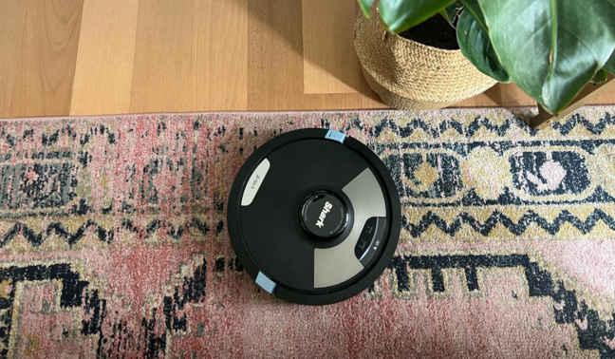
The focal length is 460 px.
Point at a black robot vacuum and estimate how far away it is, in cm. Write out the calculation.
Location: (314, 217)
Edge pixels: (291, 131), (337, 300)
Size in the image = √((337 − 291)² + (300 − 131)²) = 175 px
Actual size ≈ 35.4 cm
Depth = focal length × actual size ÷ size in the image = 460 × 35.4 ÷ 175 = 93.1 cm
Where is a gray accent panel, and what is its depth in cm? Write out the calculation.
Location: (344, 252)
Edge pixels: (324, 287), (375, 177)
Size in the image = √((375 − 324)² + (287 − 177)²) = 121 px
Actual size ≈ 24.3 cm
Depth = focal length × actual size ÷ size in the image = 460 × 24.3 ÷ 121 = 92.4 cm
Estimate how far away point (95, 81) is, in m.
1.18
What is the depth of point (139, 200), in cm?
107.6
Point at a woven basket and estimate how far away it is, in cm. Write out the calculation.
Location: (413, 68)
Edge pixels: (354, 42), (479, 93)
Size in the image = √((479 − 354)² + (93 − 42)²) = 135 px
Actual size ≈ 27.0 cm
Depth = focal length × actual size ÷ size in the image = 460 × 27.0 ÷ 135 = 92.0 cm
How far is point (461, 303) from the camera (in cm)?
101.8
